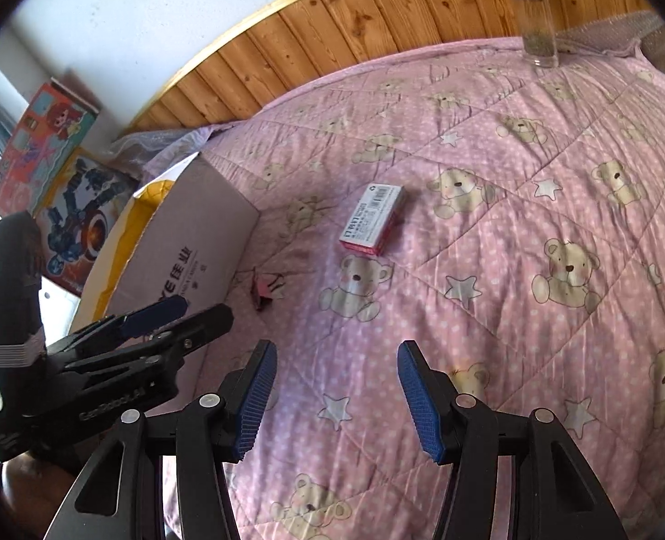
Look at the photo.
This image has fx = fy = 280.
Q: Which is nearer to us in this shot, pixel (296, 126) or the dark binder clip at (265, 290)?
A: The dark binder clip at (265, 290)
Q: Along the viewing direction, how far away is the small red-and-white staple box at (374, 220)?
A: 0.239 metres
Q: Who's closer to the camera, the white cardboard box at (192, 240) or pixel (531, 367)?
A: Pixel (531, 367)
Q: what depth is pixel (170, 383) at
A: 0.102 metres
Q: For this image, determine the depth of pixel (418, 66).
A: 0.399 metres
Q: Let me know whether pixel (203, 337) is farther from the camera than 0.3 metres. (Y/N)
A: N
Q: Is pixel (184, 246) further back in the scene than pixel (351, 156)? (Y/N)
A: N
